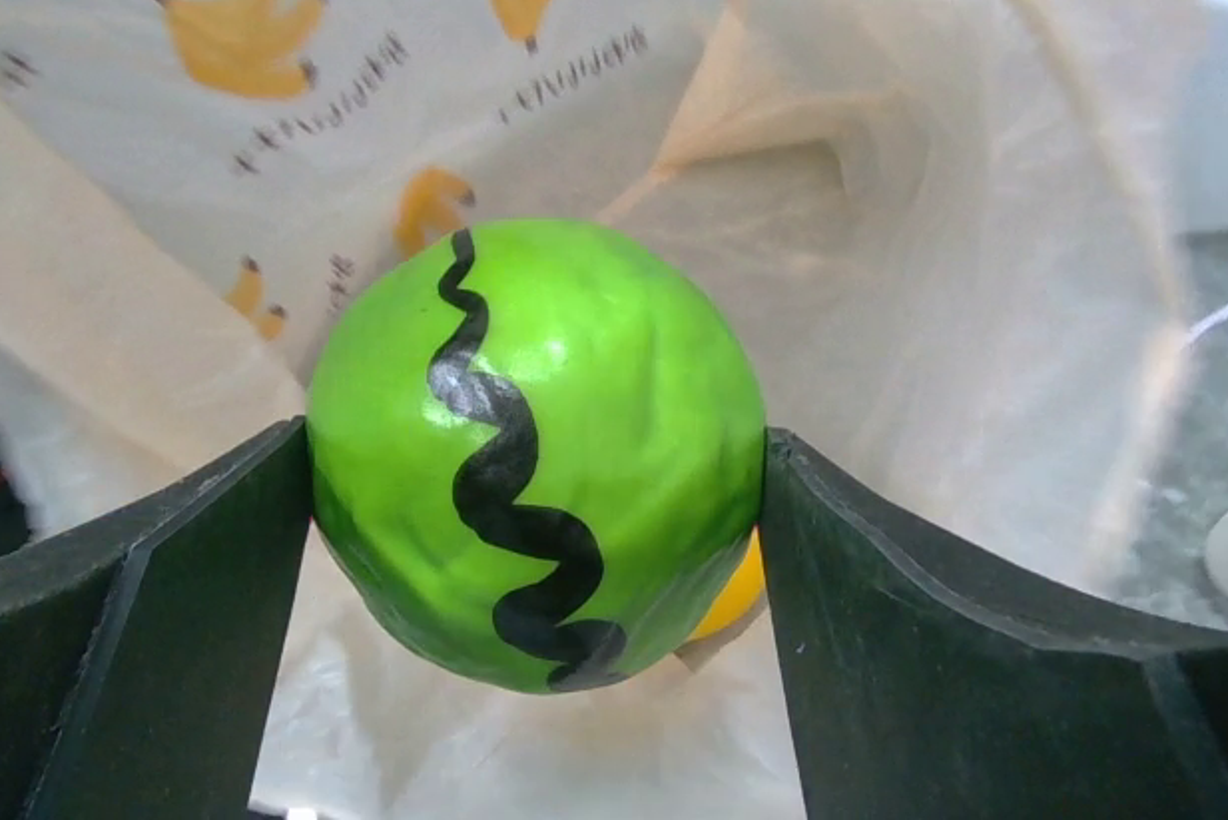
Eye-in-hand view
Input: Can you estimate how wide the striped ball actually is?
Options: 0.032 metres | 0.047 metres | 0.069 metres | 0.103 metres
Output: 0.069 metres
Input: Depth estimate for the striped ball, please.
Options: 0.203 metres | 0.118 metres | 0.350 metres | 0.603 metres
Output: 0.118 metres
